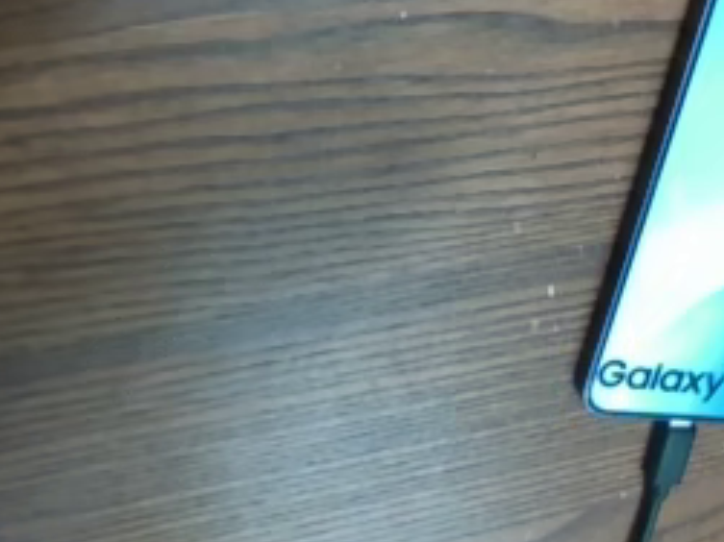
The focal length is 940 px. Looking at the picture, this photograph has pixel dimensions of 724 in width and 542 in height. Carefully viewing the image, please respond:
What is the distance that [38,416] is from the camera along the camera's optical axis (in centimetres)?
24.4

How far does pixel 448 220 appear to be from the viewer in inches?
9.56

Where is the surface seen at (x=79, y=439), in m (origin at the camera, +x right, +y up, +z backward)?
(-0.071, -0.042, -0.249)

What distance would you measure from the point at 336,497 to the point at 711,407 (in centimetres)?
11.3

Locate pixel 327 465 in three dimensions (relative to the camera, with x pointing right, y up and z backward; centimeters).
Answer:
(-0.9, -5.4, -26.7)

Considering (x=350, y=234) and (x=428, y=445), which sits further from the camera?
(x=428, y=445)

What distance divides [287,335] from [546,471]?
94 mm

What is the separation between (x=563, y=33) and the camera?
22.7 cm

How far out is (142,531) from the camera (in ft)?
0.867

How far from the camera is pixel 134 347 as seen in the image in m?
0.241

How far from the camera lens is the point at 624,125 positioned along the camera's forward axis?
9.47 inches

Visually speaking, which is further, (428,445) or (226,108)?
(428,445)

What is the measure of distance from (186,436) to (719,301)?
5.95 inches

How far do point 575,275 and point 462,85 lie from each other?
6.5 cm

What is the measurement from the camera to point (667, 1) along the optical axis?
22.8 cm

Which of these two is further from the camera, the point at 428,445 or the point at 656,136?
the point at 428,445

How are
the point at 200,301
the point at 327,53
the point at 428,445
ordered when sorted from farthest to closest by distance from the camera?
the point at 428,445 > the point at 200,301 > the point at 327,53

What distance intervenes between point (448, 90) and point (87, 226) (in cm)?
9.1

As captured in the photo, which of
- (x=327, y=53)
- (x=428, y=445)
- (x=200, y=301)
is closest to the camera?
(x=327, y=53)

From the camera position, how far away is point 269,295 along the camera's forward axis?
9.53 inches

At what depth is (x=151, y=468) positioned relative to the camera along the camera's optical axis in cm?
25.7

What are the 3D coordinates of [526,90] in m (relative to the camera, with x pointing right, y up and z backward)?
(0.042, 0.045, -0.232)

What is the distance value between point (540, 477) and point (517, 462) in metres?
0.010
